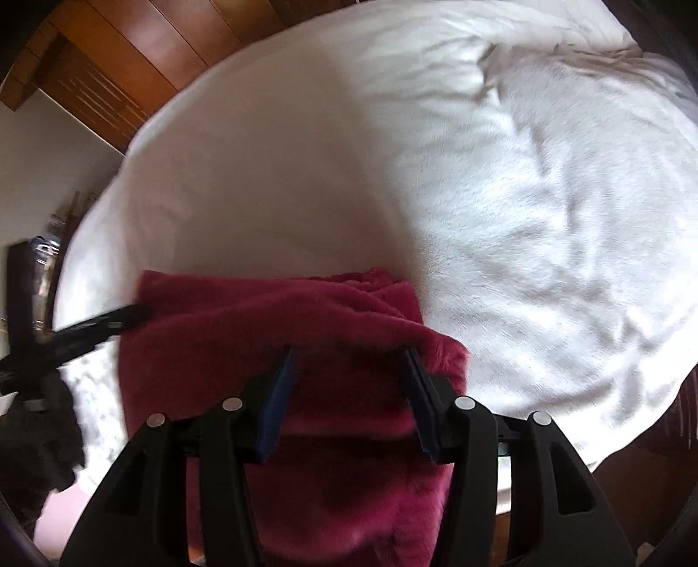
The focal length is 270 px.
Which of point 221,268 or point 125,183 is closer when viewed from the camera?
point 221,268

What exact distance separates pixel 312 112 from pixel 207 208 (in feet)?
0.589

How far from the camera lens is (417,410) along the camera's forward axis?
86 millimetres

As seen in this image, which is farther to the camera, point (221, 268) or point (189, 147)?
point (189, 147)

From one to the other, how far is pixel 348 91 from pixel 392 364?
12.38 inches

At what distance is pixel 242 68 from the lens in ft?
1.343

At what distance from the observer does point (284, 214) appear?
0.256 m

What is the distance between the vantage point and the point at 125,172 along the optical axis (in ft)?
1.598

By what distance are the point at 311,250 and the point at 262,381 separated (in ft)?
0.510

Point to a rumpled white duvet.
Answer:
(545, 209)

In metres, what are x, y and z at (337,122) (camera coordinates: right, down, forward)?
(-0.009, -0.183, 0.264)

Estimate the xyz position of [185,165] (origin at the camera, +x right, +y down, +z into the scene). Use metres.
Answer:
(-0.262, -0.198, 0.360)

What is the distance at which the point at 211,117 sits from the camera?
1.236 feet

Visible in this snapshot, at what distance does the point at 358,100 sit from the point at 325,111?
4.3 centimetres

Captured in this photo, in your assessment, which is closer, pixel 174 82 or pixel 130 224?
pixel 130 224

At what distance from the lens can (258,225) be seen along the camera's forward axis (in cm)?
26.5

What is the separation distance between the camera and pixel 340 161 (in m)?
0.245

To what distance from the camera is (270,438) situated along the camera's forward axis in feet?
0.246
